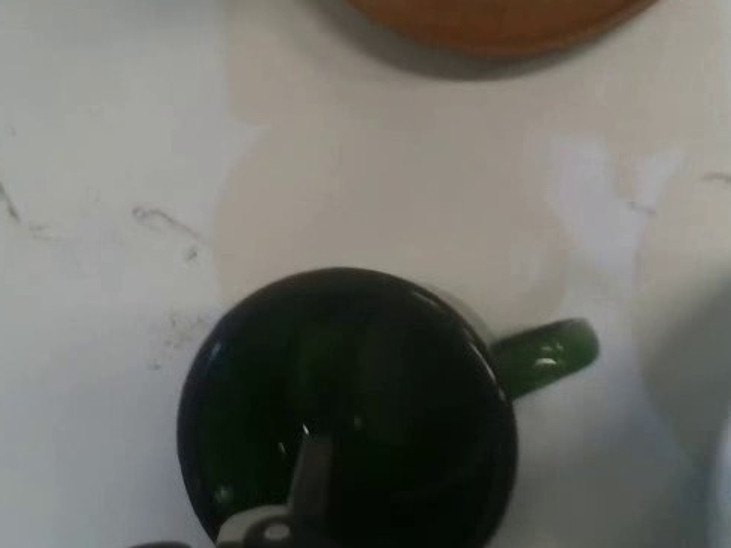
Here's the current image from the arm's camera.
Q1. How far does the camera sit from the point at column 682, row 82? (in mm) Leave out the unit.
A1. 288

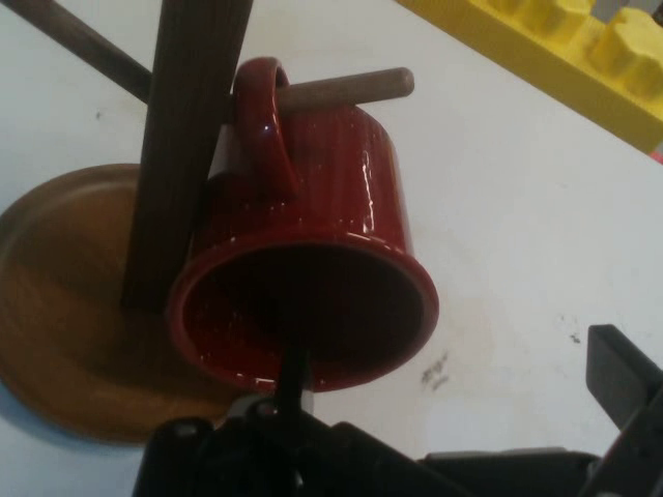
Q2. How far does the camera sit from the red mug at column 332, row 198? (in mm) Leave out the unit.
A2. 212

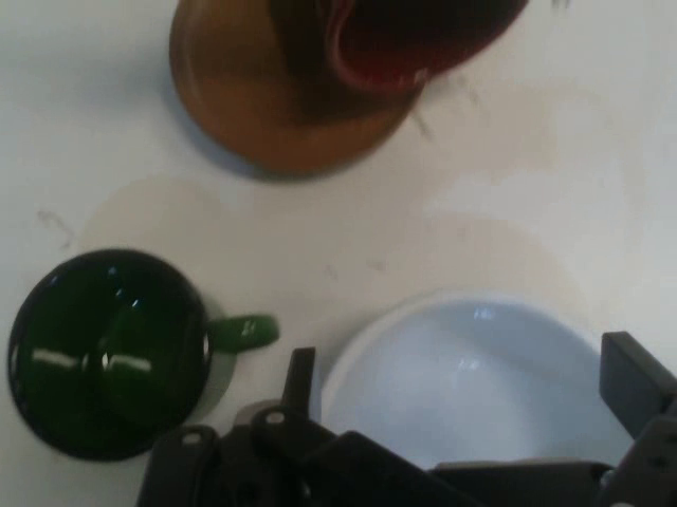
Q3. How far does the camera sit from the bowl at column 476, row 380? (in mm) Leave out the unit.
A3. 337

